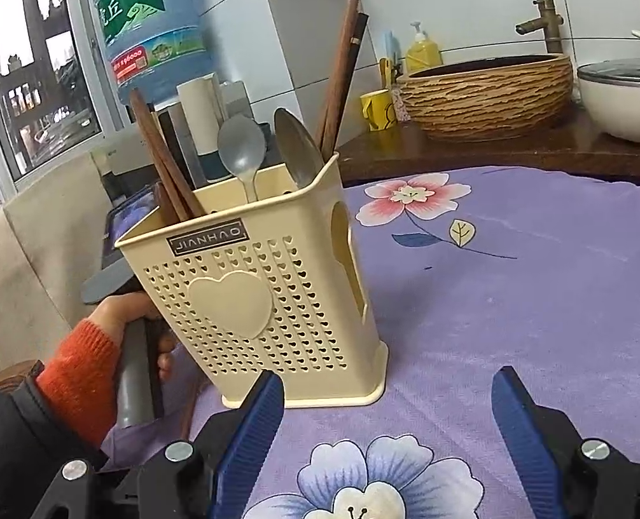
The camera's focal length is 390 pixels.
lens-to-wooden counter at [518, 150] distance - 23.2 inches.
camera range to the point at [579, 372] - 7.8 inches.
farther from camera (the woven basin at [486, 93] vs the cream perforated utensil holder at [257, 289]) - The woven basin.
